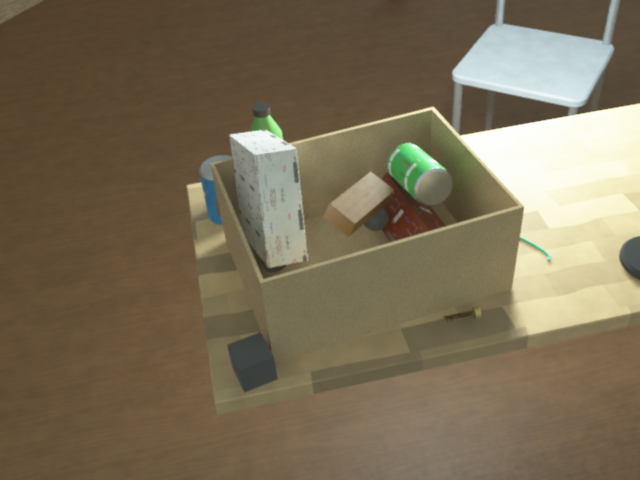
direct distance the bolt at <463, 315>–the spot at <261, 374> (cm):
32
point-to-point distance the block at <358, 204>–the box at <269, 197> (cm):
17
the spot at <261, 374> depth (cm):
106
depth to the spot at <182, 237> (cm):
261
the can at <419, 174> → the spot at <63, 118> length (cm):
252
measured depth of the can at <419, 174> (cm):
116
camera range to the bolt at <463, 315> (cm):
113
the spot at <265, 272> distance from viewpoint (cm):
125
